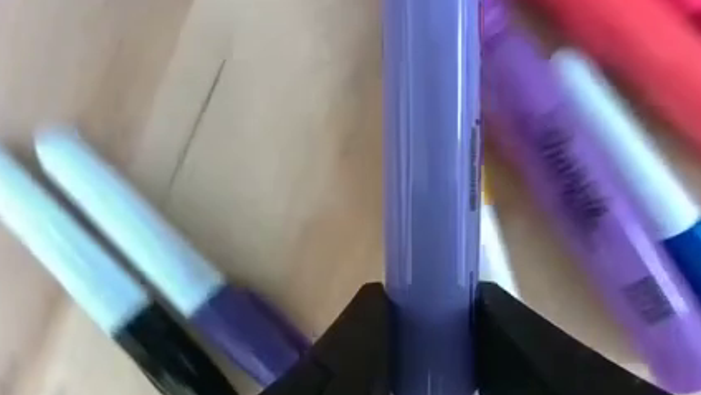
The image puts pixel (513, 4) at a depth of 0.126 metres.
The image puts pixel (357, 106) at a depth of 0.130 metres.
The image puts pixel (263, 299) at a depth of 0.131 metres.
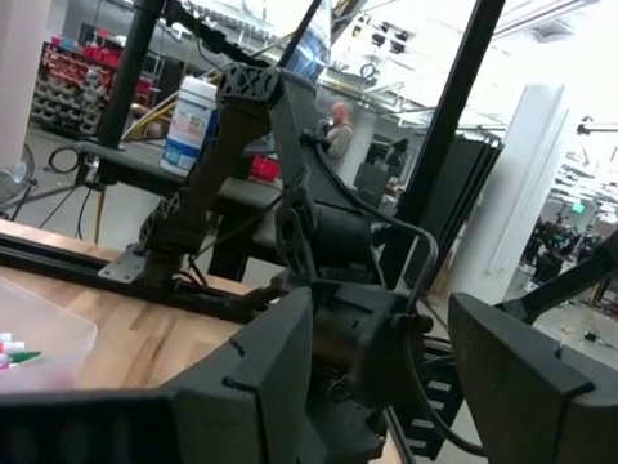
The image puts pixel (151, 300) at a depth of 0.674 metres.
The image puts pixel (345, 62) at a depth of 4.943 metres.
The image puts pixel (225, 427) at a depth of 0.050 metres.
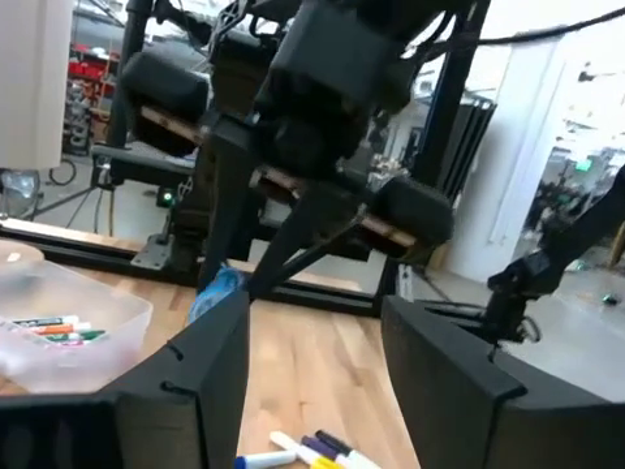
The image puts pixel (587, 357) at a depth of 3.152 metres.
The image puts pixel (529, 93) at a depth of 3.515 metres.
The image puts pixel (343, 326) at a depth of 0.687 metres.
